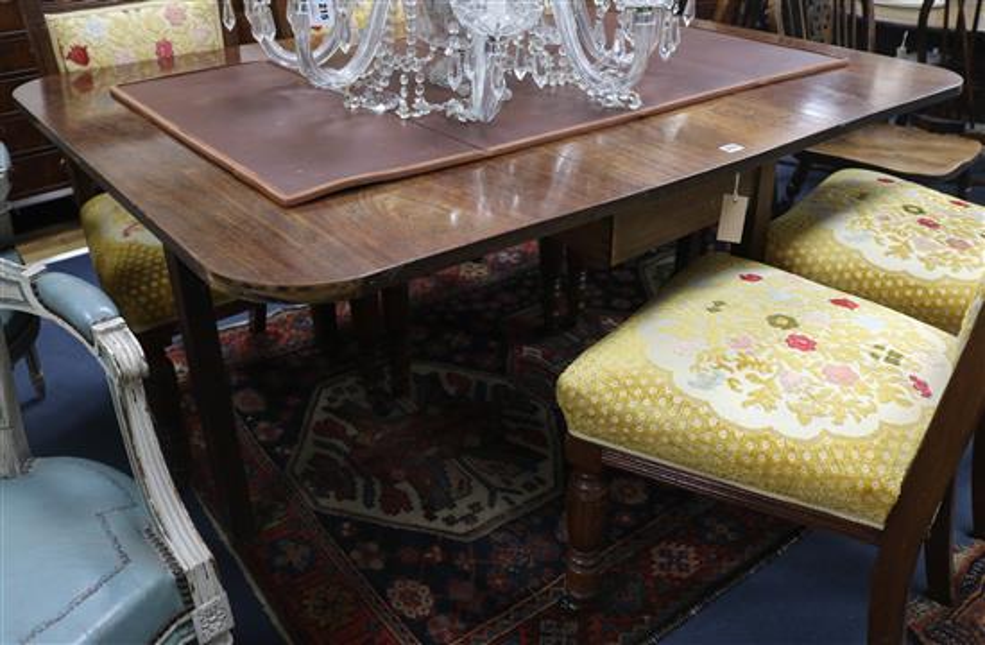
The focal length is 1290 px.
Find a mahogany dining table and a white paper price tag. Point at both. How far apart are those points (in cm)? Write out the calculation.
Mahogany dining table: pixel (430, 201), depth ≈ 173.7 cm
White paper price tag: pixel (733, 215), depth ≈ 209.0 cm
Gap in the image plane ≈ 47.4 cm
Depth gap = 209.0 - 173.7 = 35.3 cm
Total distance = √(gap in the image plane² + depth gap²) = √(47.4² + 35.3²) = 59.1 cm
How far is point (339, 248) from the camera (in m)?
1.623
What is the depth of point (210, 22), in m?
2.600
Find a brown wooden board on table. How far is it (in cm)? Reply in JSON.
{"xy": [393, 147], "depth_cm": 188.6}
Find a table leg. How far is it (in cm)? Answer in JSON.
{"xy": [210, 393], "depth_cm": 201.5}
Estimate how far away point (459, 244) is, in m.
1.634
